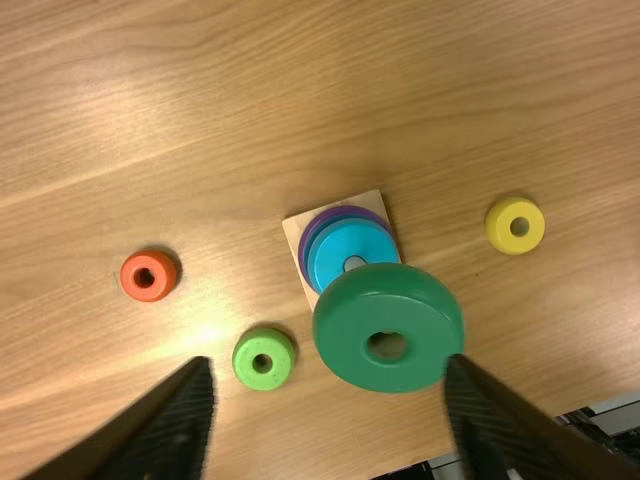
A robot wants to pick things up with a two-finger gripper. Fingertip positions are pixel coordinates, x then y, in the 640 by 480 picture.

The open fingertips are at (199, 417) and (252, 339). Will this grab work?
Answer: No

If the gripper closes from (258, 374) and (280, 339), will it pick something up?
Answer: No

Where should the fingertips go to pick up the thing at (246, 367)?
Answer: [[223, 346], [306, 363]]

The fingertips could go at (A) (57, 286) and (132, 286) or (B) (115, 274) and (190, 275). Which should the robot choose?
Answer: B

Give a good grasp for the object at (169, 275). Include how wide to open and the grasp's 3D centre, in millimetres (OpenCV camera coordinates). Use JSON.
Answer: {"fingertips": [[131, 240], [172, 306]], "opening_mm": 65, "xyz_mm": [-145, 31, 331]}

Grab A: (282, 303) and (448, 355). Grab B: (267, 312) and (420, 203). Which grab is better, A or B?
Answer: A

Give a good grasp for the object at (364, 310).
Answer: [[298, 360], [456, 266]]

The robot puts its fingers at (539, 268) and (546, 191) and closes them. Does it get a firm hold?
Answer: No

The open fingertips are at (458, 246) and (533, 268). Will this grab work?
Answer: No

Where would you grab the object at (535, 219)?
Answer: [[502, 263], [517, 186]]

